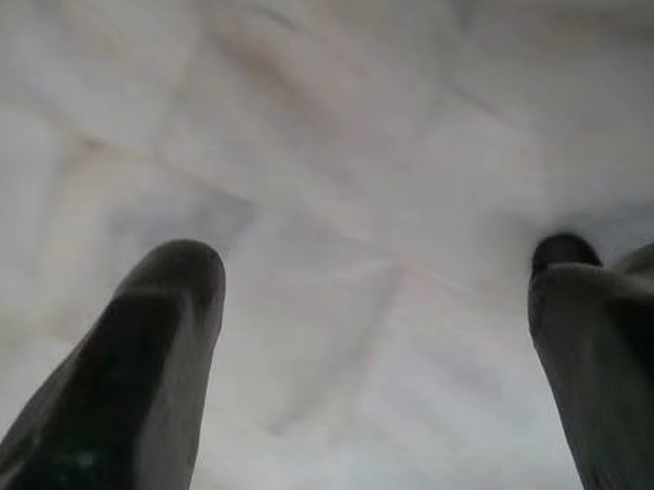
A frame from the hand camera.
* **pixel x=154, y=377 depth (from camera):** 6.2 cm
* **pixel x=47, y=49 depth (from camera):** 75.9 cm
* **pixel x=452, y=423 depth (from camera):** 64.9 cm
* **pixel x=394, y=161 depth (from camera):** 62.9 cm
